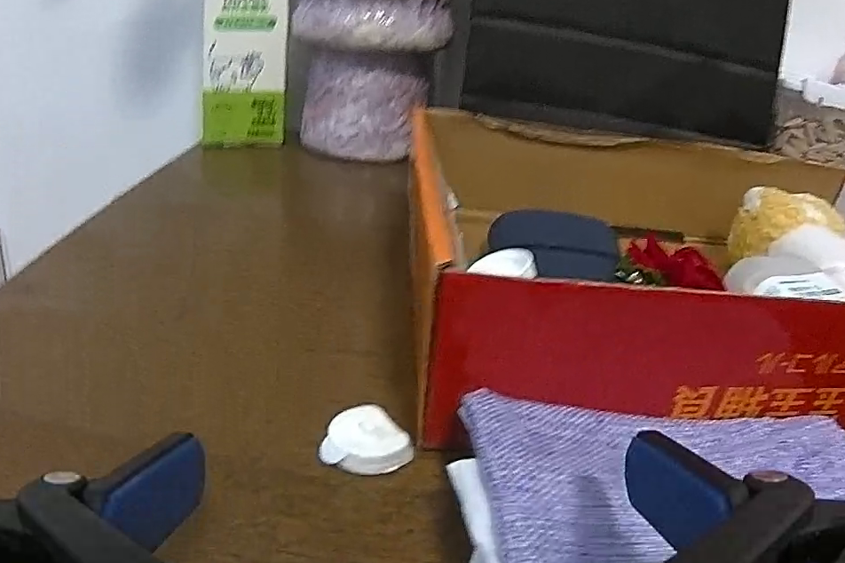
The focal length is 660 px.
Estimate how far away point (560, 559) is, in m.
0.151
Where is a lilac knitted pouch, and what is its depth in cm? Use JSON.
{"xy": [572, 539], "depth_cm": 15.8}
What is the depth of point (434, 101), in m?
0.594
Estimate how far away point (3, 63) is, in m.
0.660
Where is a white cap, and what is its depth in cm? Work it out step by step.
Position in the image: (365, 442)
Edge pixels: (328, 426), (412, 456)
Size in the image = √((412 - 328)² + (456 - 426)²) = 89 px
Actual size ≈ 3.1 cm
Distance = focal length · actual size / size in the image = 660 · 3.1 / 89 = 23.0 cm
